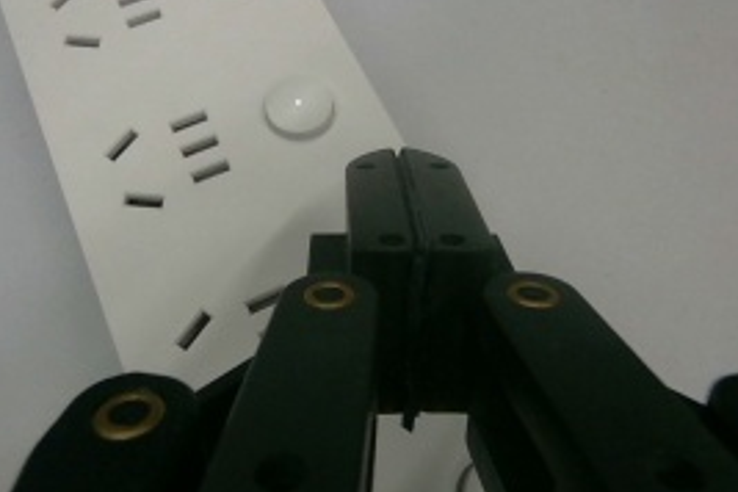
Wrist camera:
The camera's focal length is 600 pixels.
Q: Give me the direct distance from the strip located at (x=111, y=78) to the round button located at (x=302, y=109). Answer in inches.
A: roughly 1.7 inches
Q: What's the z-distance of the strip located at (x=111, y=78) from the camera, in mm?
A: roughly 130 millimetres
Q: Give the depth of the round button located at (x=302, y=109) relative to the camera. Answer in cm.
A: roughly 12.7 centimetres
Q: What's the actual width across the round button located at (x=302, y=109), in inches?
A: roughly 0.5 inches
